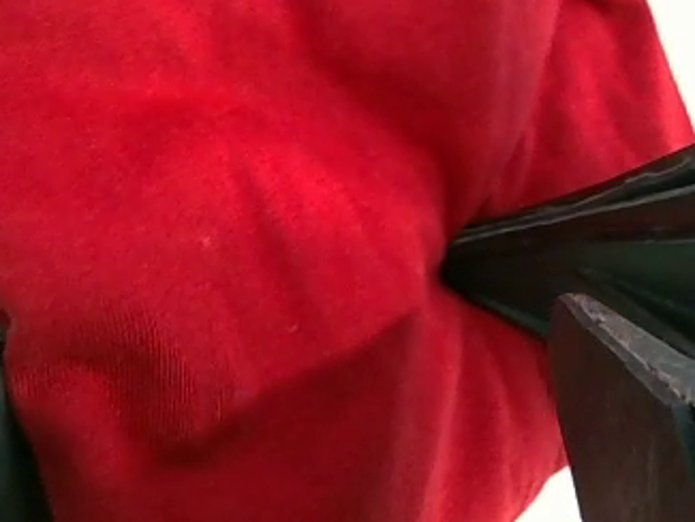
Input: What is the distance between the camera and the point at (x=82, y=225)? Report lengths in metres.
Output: 0.120
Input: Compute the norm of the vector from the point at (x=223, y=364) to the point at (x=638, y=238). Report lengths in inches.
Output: 3.8
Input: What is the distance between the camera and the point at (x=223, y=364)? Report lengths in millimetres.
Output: 132
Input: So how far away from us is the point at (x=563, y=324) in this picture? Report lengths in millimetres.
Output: 142
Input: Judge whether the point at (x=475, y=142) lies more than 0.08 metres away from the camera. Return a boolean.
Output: true
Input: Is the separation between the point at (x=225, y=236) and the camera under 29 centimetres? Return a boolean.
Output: true
